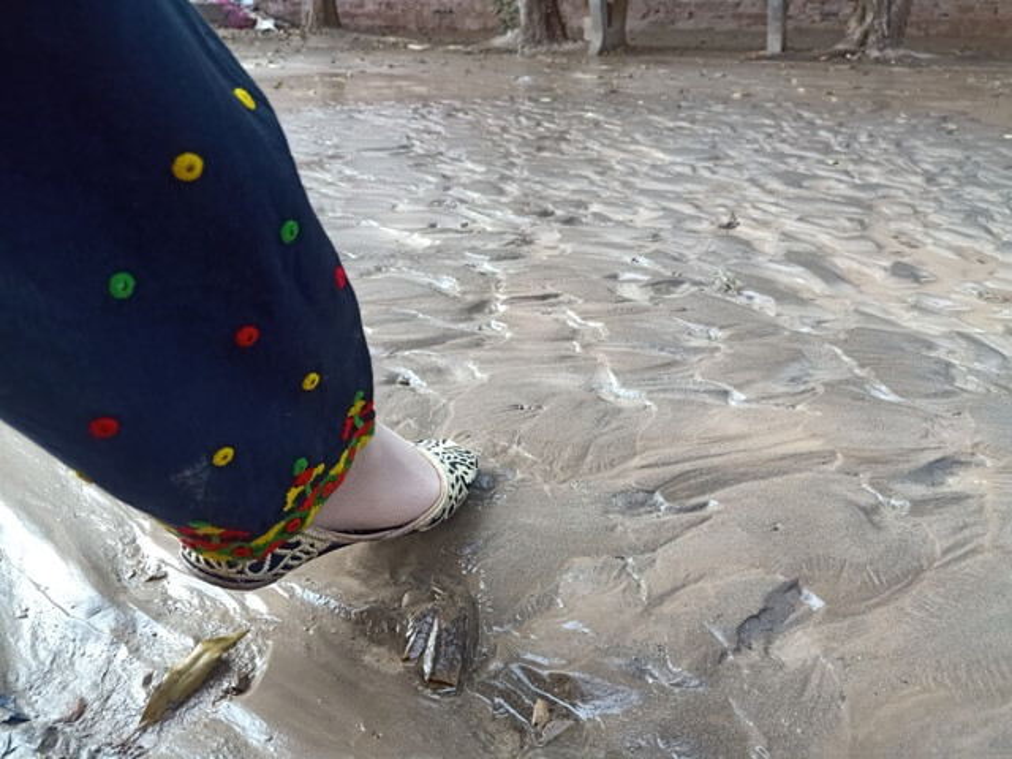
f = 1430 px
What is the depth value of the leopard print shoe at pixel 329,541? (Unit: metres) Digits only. 1.091
